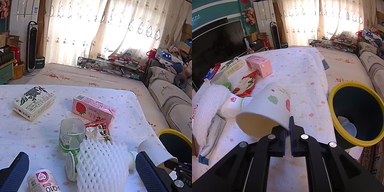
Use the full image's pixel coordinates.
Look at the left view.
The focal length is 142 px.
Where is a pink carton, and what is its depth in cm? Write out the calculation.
Pixel: (93, 109)
Opposite edges: (72, 102), (113, 119)
Span in pixels = √((113 - 72)² + (119 - 102)²) = 44 px
True span ≈ 12.7 cm
Distance = focal length · true span / span in pixels = 142 · 12.7 / 44 = 41.0 cm
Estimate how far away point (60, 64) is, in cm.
255.7
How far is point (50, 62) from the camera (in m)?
2.840
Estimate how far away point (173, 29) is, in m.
2.060
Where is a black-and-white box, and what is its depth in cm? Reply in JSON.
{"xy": [35, 103], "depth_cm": 38.1}
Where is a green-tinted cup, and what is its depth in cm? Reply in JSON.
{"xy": [71, 135], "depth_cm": 26.1}
